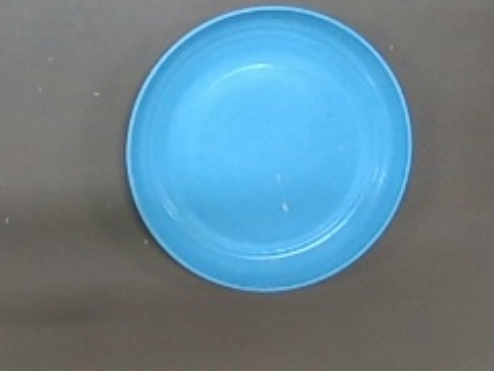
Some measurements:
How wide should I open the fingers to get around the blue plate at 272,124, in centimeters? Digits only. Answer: 19.8
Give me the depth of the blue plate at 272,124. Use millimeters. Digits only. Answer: 565
